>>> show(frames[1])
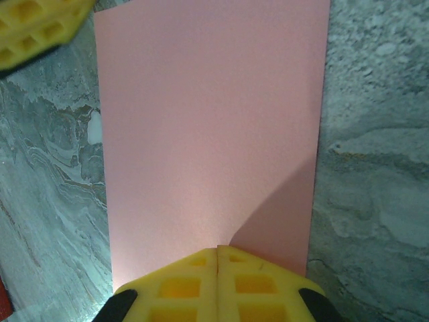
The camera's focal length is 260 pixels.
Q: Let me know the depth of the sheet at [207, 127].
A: 8.9 centimetres.
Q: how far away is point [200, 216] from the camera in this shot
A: 9.7 centimetres.
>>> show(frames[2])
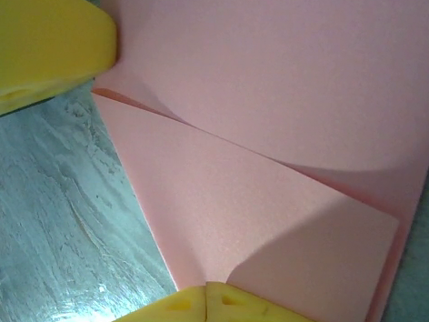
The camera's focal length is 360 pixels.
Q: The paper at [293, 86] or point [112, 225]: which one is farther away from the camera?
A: Point [112, 225].
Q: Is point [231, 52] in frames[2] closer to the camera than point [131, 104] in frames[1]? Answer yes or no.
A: Yes.
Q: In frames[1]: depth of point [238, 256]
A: 8.2 centimetres.
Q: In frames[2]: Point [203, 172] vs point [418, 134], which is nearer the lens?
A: Point [418, 134].
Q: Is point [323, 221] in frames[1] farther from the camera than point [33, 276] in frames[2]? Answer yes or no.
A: No.
